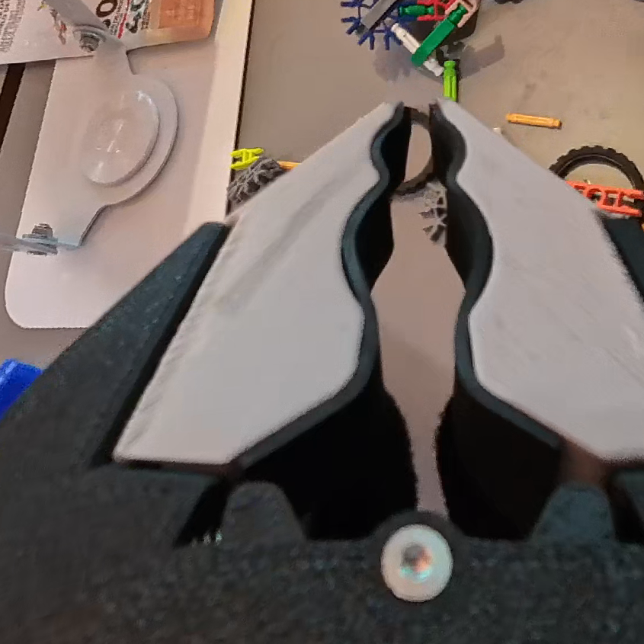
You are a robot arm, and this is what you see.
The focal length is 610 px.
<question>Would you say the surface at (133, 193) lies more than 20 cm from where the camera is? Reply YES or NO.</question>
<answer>YES</answer>
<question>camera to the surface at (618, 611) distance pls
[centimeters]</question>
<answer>5.2</answer>
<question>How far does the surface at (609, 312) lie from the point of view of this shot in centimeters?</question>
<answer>7.6</answer>
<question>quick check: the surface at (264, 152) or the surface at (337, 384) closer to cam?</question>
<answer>surface at (337, 384)</answer>
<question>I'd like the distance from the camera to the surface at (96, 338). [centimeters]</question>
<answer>8.5</answer>
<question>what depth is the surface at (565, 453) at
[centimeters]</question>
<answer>6.6</answer>
